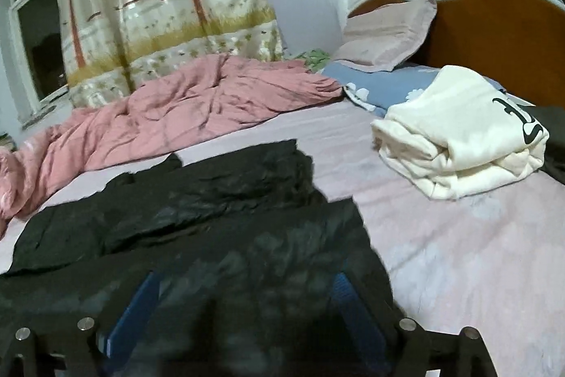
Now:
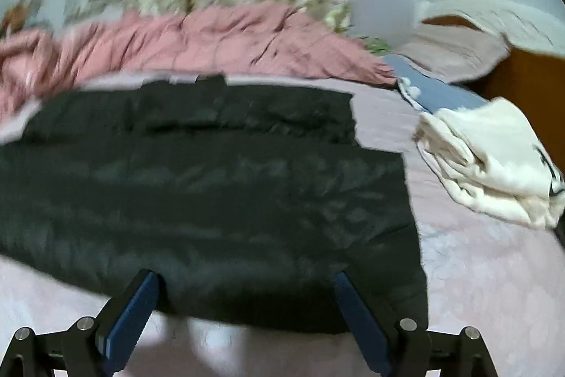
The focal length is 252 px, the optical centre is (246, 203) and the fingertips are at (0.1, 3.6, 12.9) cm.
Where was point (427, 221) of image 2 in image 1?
[404, 240]
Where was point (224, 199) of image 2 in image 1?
[193, 309]
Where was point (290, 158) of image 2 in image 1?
[243, 248]
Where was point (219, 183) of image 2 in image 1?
[187, 293]
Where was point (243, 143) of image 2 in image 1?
[199, 245]
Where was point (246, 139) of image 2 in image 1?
[202, 237]
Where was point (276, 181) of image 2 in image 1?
[236, 275]
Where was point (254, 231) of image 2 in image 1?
[225, 335]
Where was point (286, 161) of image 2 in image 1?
[239, 252]
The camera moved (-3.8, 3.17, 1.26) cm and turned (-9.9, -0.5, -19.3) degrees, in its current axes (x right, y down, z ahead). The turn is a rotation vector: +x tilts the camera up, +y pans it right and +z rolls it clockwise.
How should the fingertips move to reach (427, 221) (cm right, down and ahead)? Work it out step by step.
Same point in image 1: (404, 240)
Lens distortion: too large to triangulate
Depth ≈ 20.5 cm
Right of the camera ≈ 18.1 cm
Down from the camera ≈ 1.8 cm
From the fingertips = (right, down, depth) − fingertips = (18.1, 1.8, 20.5) − (0.1, 3.6, 12.9) = (18.0, -1.8, 7.6) cm
Is that point where the fingertips would close? no
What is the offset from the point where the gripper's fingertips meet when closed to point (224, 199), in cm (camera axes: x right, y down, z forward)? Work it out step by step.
Same point in image 1: (193, 309)
Lens distortion: too large to triangulate
Depth ≈ 15.5 cm
Right of the camera = (x − centre x) × depth ÷ focal length = (224 − 246) × 15.5 ÷ 252 = -1.4 cm
Down from the camera = (y − centre y) × depth ÷ focal length = (199 − 203) × 15.5 ÷ 252 = -0.2 cm
From the fingertips = (right, down, depth) − fingertips = (-1.4, -0.2, 15.5) − (0.1, 3.6, 12.9) = (-1.5, -3.8, 2.6) cm
Is that point where the fingertips would close? no
